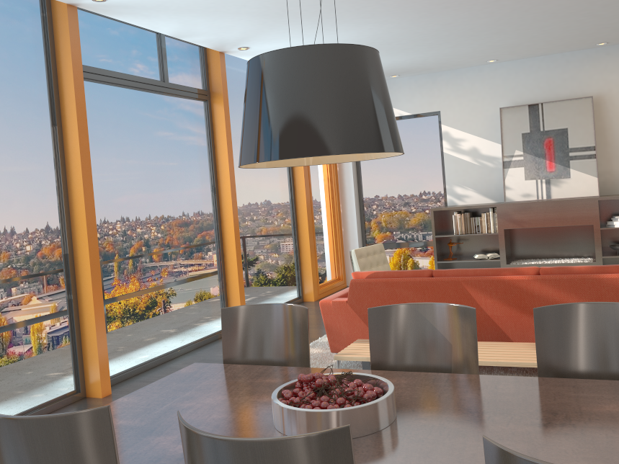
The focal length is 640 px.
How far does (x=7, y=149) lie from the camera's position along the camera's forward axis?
4.67 meters

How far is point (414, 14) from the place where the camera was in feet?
20.1

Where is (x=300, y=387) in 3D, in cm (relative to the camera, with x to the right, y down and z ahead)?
(-3, 56, 232)

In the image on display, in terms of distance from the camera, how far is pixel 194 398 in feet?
8.49

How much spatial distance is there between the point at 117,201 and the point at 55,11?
165cm

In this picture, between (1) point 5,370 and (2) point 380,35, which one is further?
(2) point 380,35

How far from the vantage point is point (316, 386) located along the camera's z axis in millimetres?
2240

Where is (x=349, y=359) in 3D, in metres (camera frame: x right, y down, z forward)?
(0.28, 0.88, 4.44)

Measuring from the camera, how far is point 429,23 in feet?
21.3

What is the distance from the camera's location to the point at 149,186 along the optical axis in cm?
612

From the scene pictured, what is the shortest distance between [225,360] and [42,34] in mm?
3324

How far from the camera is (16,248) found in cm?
472

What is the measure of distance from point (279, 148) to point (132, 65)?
4.52 m

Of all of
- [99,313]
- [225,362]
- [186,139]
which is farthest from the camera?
[186,139]

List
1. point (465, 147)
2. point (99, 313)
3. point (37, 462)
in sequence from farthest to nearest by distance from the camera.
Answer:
point (465, 147), point (99, 313), point (37, 462)

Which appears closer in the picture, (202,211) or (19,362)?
(19,362)

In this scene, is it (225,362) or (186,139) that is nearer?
(225,362)

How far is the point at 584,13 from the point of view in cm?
658

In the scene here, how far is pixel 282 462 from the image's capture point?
142 centimetres

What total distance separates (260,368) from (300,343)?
0.23m

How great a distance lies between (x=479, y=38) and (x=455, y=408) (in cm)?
607

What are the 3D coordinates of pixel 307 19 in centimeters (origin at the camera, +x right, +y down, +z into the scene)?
(-2, -201, 598)

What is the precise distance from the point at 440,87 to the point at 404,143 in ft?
3.27
